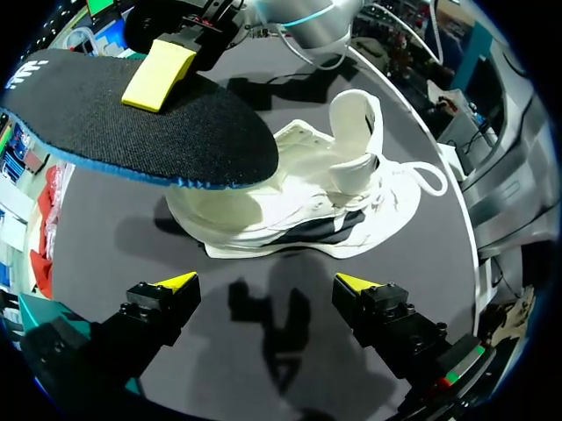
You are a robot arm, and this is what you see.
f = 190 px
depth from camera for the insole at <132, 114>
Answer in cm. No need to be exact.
6 cm.
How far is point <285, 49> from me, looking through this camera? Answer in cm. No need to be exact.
48 cm.
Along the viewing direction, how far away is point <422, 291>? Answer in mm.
183 mm.
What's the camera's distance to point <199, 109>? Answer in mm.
81 mm.
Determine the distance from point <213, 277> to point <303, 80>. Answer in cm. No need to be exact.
45 cm.
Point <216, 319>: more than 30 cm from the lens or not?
No.
